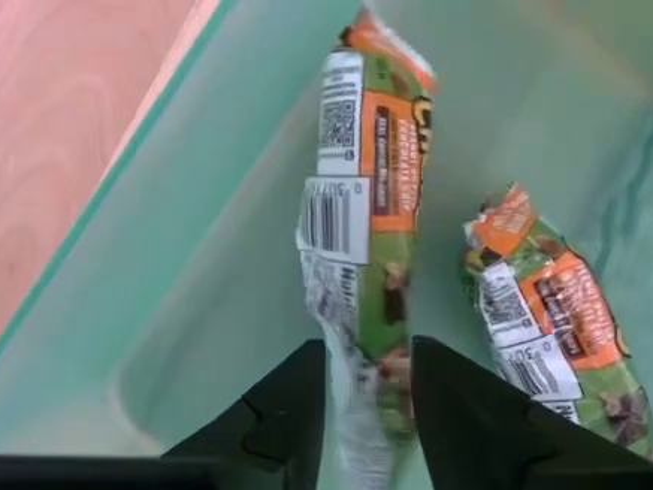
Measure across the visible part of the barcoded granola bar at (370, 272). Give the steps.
Actual size: about 2.3 cm
Opposite edges: (301, 269), (410, 275)
Size in the image = sqrt((410 - 301)^2 + (275 - 269)^2) = 109 px
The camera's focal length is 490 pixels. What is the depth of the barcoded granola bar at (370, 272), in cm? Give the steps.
Depth = focal length * actual size / size in the image = 490 * 2.3 / 109 = 10.3 cm
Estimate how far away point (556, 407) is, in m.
0.119
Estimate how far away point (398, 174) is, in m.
0.100
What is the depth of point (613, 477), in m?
0.037
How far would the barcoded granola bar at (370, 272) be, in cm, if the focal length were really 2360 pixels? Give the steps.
Depth = focal length * actual size / size in the image = 2360 * 2.3 / 109 = 49.8 cm
